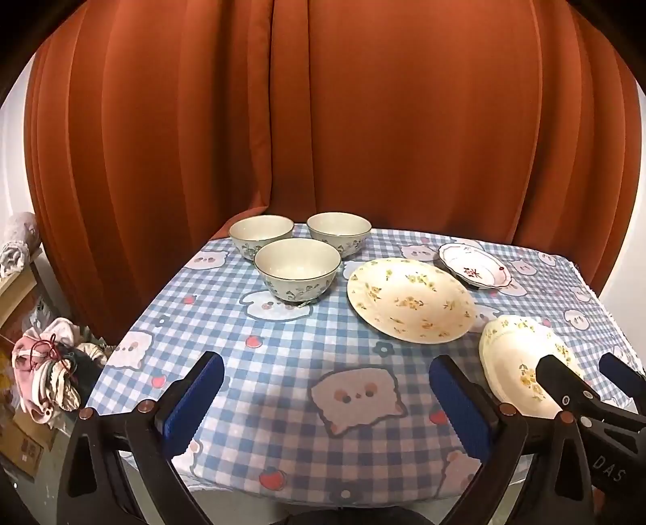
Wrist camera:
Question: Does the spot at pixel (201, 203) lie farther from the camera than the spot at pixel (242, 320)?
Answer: yes

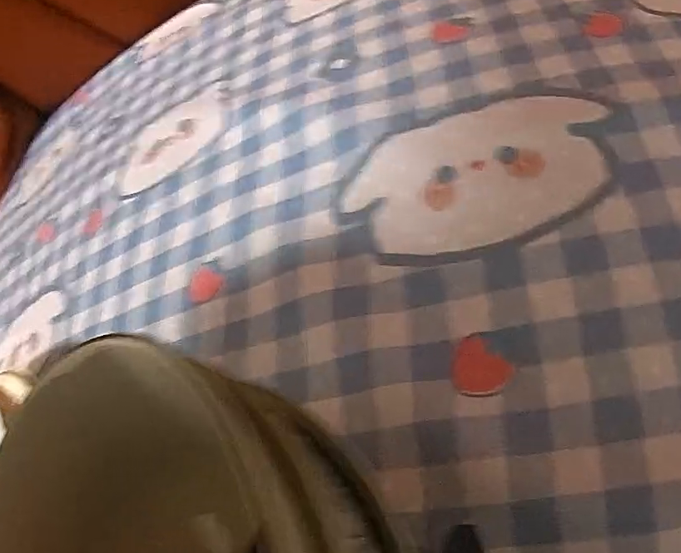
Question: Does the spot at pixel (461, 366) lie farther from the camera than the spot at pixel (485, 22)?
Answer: no

